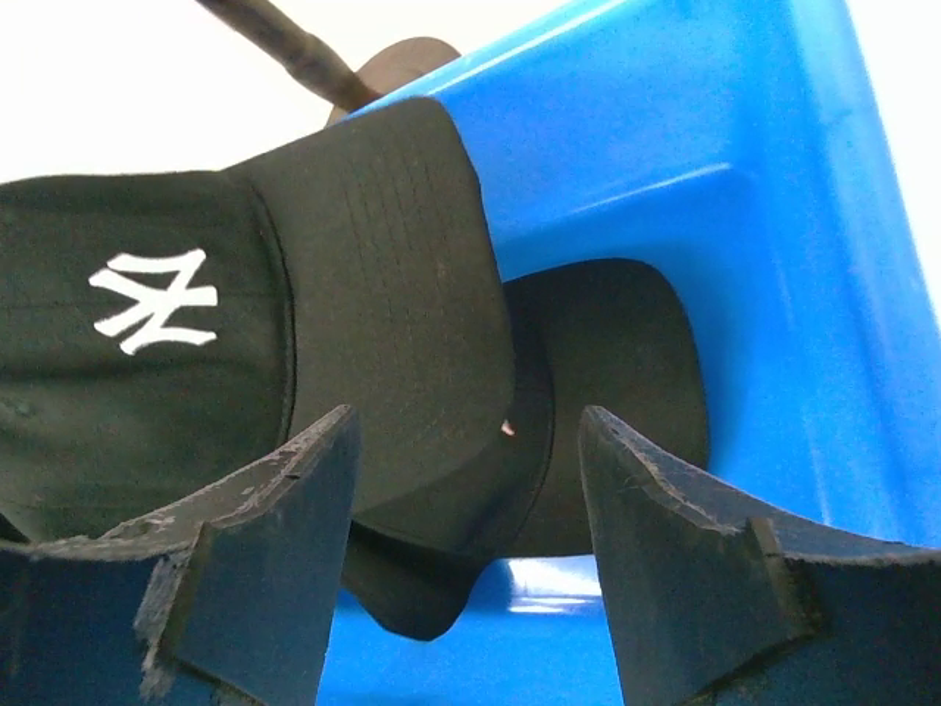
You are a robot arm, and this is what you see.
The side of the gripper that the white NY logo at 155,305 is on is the left.
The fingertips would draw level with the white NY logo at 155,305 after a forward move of 4.9 cm.
